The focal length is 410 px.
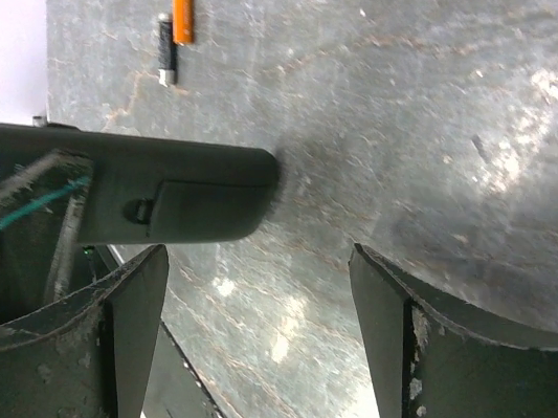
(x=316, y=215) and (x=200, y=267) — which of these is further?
(x=200, y=267)

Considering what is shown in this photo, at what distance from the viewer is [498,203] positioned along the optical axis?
12.4cm

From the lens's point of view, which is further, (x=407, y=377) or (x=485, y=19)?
(x=485, y=19)

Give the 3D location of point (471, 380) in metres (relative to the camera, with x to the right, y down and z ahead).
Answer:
(0.030, 0.027, 0.066)

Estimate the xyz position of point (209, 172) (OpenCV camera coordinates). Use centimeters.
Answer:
(-2.9, -1.5, 17.1)

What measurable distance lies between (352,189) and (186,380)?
8.54 inches

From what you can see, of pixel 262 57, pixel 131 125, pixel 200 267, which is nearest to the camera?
pixel 262 57

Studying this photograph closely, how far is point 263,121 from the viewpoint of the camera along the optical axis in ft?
0.656

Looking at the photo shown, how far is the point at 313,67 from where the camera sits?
171 mm

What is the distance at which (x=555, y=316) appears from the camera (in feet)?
0.385

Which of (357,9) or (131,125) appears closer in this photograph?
(357,9)

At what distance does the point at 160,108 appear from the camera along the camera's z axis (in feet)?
0.919

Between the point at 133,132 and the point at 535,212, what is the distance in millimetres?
284

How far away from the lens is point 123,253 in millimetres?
376

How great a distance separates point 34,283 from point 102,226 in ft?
0.097

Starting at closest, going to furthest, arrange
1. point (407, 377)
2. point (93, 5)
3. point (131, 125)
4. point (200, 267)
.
point (407, 377) → point (200, 267) → point (131, 125) → point (93, 5)

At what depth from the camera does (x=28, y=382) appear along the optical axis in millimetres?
59

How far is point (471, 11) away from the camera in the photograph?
0.122 meters

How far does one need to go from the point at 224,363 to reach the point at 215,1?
21.4 centimetres

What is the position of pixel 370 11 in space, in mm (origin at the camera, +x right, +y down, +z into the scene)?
(33, -72, 148)

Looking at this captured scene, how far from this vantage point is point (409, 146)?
14.3cm

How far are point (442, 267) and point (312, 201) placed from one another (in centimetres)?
6.3

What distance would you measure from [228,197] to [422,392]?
0.381 ft
